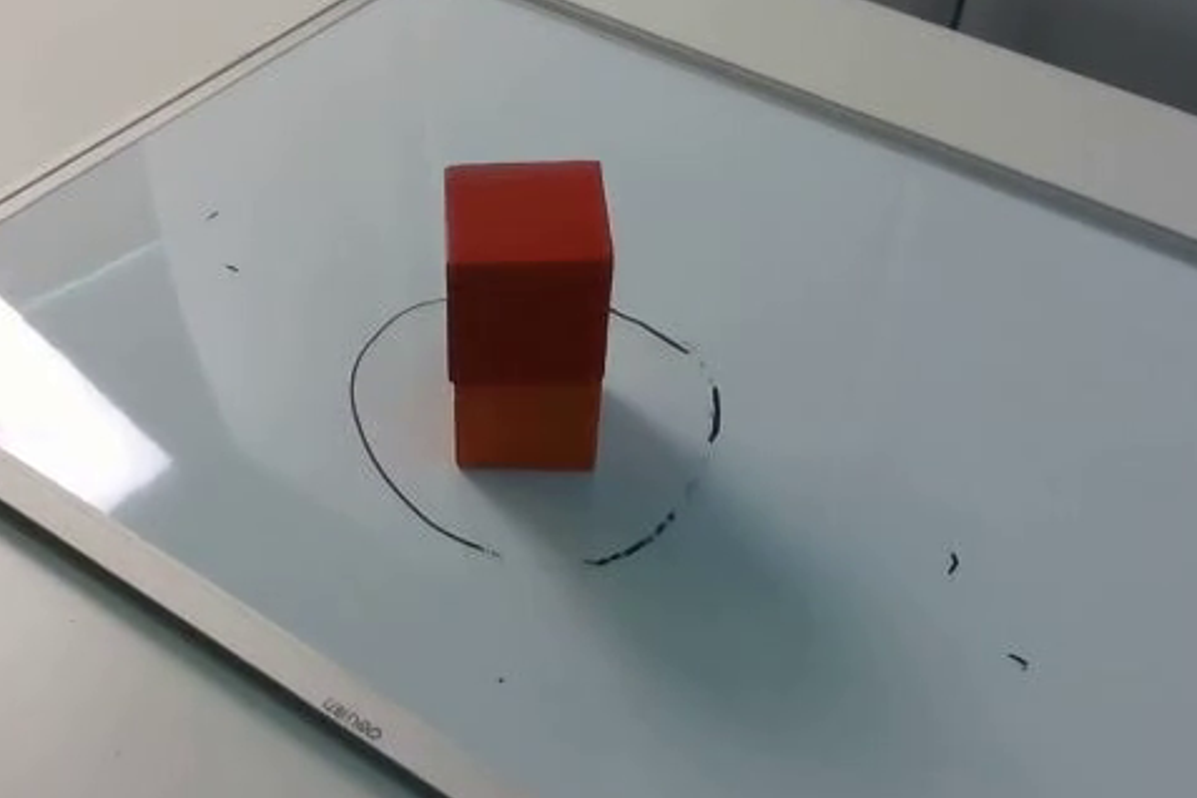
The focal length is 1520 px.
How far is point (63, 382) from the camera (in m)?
0.567
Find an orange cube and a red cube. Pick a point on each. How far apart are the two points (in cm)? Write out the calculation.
Orange cube: pixel (528, 425), depth ≈ 51.0 cm
Red cube: pixel (528, 269), depth ≈ 45.1 cm
Gap across the image ≈ 4.0 cm
Depth gap = 51.0 − 45.1 = 5.9 cm
Total distance = √(gap across the image² + depth gap²) = √(4.0² + 5.9²) = 7.1 cm
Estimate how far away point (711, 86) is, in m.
0.702
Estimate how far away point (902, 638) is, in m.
0.483
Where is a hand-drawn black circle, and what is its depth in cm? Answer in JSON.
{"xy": [412, 468], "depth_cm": 53.3}
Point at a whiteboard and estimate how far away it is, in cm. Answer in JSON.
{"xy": [111, 442], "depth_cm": 54.5}
